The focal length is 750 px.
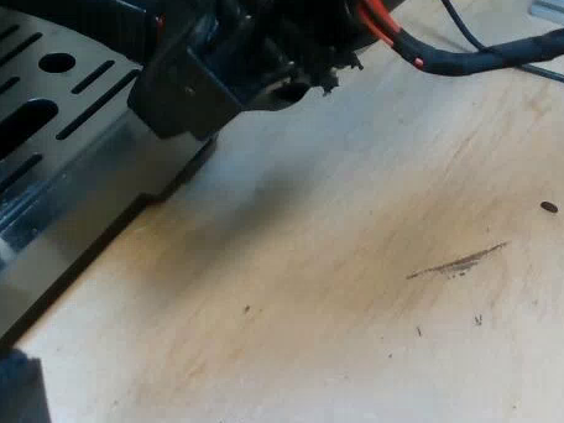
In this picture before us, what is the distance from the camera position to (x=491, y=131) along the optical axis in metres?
0.482

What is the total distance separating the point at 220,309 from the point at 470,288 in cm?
13.0

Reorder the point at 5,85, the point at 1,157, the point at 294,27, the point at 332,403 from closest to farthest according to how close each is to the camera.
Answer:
the point at 294,27 → the point at 332,403 → the point at 1,157 → the point at 5,85

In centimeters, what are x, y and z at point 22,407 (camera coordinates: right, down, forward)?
(-3.7, 2.8, 10.9)

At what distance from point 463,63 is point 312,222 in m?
0.211

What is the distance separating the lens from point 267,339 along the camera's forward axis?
0.357 m

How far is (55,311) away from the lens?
362mm

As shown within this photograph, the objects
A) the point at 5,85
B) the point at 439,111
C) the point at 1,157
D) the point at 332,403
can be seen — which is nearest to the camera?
the point at 332,403

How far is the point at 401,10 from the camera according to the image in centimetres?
58.1

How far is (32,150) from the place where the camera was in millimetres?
358

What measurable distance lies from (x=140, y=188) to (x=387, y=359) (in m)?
0.150

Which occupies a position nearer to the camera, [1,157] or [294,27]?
[294,27]

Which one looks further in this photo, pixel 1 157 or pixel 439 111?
pixel 439 111

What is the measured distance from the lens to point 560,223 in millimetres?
425

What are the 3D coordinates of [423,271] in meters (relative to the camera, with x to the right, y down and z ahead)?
(0.075, 0.032, 0.394)

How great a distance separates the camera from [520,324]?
1.221 ft

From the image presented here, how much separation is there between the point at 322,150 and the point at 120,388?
19.5 cm

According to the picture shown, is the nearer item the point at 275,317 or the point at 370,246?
the point at 275,317

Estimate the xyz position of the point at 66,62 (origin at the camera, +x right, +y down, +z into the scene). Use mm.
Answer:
(-117, -81, 416)

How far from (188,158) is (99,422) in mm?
154

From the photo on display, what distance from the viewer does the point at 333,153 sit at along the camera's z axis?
1.499 ft

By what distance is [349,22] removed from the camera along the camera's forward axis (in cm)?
24.4

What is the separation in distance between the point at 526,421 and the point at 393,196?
0.492 feet
